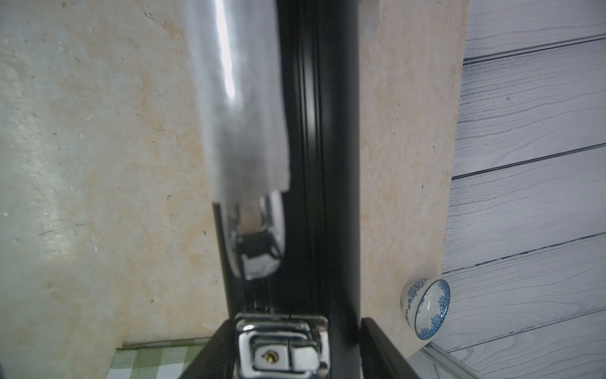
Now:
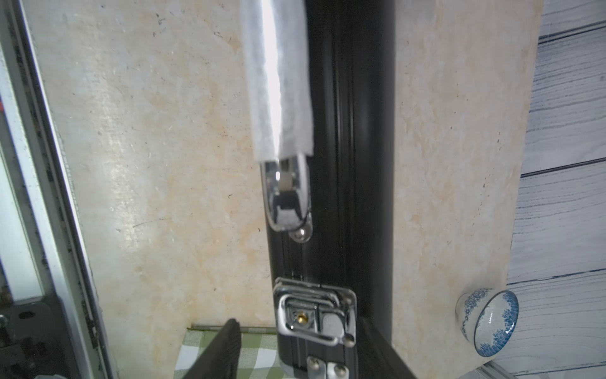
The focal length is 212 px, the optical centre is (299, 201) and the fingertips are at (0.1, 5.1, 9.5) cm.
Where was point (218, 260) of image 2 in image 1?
[156, 269]
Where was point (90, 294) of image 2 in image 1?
out of view
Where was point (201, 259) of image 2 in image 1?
[134, 269]
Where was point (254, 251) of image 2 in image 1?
[199, 256]
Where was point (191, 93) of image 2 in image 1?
[117, 79]
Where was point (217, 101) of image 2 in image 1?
[151, 91]
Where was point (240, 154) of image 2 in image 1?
[180, 151]
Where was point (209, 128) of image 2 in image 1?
[141, 121]
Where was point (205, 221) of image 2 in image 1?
[138, 226]
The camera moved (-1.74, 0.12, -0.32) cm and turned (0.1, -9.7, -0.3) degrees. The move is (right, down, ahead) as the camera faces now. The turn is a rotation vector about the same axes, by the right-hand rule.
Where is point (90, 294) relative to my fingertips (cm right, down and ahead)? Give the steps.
Match in image 1: out of view, so can't triangulate
Depth ~ 21.7 cm
Right of the camera ~ -21.6 cm
Down from the camera ~ 8.8 cm
From the fingertips = (right, down, depth) - fingertips = (-21.6, 8.8, 21.7) - (0.1, 5.1, 9.5) = (-21.7, 3.7, 12.2) cm
Would closing now pinch that exact spot? no
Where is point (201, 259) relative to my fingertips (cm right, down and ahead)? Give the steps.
Match in image 1: (134, 269)
Lens distortion: small
Without the rotation = (134, 269) rotated by (-0.1, 9.7, 0.3) degrees = (185, 262)
Disparity in x = 185 - 201 = -16 px
Pixels from centre = 185 - 299 = -114 px
Depth = (focal length * move right - pixels from centre * move ahead) / disparity = (212 * (-1.74) - (-114) * (-0.32)) / (-16) = (-368.88 - 36.48) / (-16) = -405.36 / (-16) = 25.3 cm
Right of the camera ~ -11.8 cm
Down from the camera ~ 6.5 cm
From the fingertips = (right, down, depth) - fingertips = (-11.8, 6.5, 25.3) - (0.1, 5.1, 9.5) = (-11.9, 1.4, 15.8) cm
Would closing now pinch that exact spot? no
